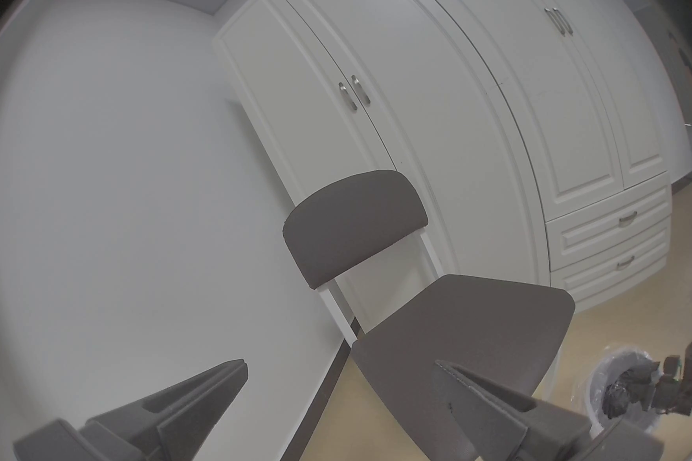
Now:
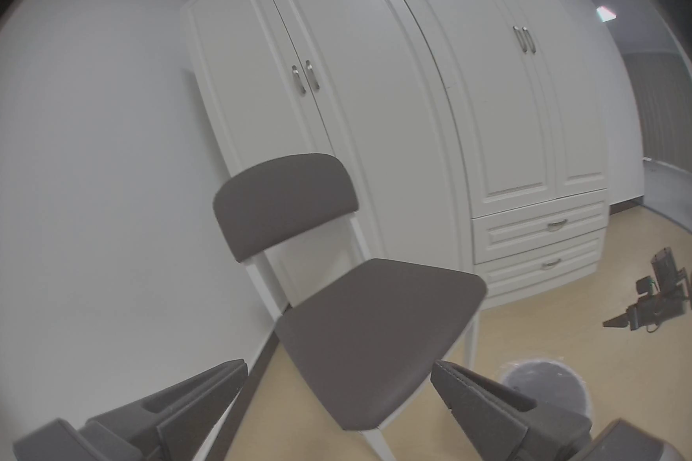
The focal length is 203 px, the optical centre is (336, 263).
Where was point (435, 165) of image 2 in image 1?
[502, 167]
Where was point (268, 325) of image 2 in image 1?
[335, 344]
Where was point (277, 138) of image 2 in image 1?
[335, 158]
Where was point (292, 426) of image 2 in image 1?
[359, 448]
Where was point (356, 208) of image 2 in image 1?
[426, 223]
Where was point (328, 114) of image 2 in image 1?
[384, 128]
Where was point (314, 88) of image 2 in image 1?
[365, 102]
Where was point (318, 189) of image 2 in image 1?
[386, 207]
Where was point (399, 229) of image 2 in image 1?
[470, 241]
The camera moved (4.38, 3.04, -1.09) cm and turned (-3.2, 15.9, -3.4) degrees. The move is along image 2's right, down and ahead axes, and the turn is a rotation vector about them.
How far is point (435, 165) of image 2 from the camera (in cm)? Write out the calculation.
In image 1: (502, 167)
Lens distortion: too large to triangulate
Estimated depth ≈ 57.2 cm
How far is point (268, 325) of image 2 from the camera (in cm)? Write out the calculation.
In image 1: (335, 344)
Lens distortion: small
Without the rotation = (335, 344) rotated by (3.2, -15.9, 3.4) degrees = (273, 332)
Shift in y = 332 - 325 = 7 px, too small to triangulate
Estimated depth ≈ 103.2 cm
